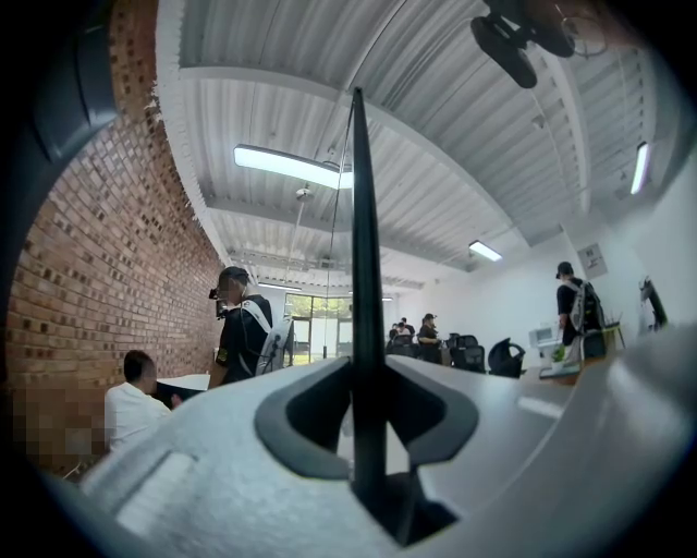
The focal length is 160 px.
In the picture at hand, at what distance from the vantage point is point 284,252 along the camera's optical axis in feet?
9.859

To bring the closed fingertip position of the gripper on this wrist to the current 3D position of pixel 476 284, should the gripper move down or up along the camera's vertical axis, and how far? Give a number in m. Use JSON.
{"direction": "down", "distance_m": 0.141}

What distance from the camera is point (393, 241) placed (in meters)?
2.602

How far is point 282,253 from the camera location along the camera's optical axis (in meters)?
3.053

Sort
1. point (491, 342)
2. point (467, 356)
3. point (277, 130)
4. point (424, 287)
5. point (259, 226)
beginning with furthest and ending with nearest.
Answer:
point (424, 287), point (491, 342), point (259, 226), point (467, 356), point (277, 130)

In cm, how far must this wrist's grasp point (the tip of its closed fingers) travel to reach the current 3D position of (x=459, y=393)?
6.6

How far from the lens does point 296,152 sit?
4.153ft

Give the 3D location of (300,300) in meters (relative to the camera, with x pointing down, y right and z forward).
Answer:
(0.597, -1.308, 3.954)

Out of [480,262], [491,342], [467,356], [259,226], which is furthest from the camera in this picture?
[480,262]

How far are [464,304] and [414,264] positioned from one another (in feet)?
4.979

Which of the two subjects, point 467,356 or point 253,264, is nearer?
point 467,356

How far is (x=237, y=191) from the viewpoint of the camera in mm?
1606

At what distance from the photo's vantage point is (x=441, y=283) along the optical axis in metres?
3.907

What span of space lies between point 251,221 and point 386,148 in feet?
6.649

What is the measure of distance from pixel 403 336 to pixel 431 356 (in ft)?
3.074

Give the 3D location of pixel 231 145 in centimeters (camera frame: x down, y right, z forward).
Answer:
(-121.6, -112.5, 107.5)

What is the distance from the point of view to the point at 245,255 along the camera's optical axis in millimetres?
2896

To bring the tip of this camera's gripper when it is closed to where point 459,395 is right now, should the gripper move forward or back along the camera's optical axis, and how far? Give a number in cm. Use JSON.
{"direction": "back", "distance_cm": 5.3}

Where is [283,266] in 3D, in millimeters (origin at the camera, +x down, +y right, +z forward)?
(-198, -1385, 3152)

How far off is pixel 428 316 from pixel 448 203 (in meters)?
1.949

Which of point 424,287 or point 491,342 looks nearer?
point 491,342

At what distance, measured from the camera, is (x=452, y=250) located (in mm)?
2892

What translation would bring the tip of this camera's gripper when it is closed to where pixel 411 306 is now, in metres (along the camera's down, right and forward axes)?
(0.812, 1.646, 4.357)

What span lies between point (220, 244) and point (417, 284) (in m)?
4.529

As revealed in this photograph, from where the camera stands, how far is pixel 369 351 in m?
0.090

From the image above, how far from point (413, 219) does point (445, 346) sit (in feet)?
7.564

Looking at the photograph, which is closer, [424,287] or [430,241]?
[430,241]
